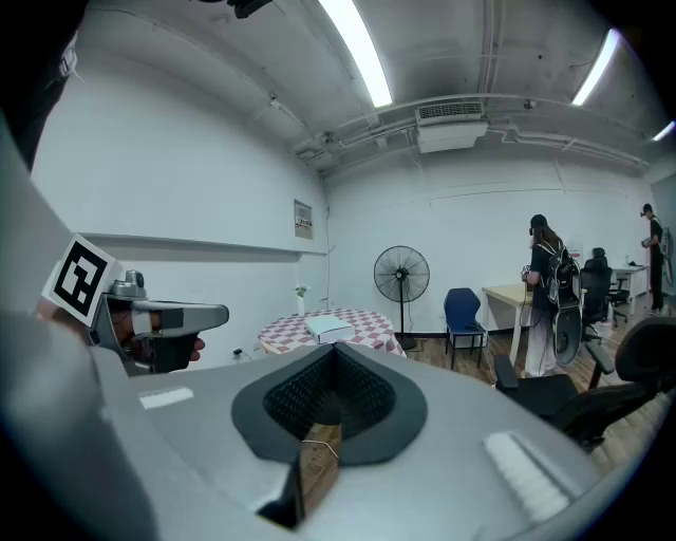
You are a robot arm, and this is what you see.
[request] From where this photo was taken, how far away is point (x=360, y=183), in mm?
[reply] Roughly 2568 mm.
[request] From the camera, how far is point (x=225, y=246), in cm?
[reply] Approximately 137.3 cm.
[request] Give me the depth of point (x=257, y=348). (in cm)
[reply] About 155.2 cm.
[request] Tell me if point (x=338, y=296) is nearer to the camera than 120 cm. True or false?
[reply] false
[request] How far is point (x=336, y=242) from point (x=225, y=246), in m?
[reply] The distance is about 1.803 m.
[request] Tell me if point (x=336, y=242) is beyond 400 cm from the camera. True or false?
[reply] false
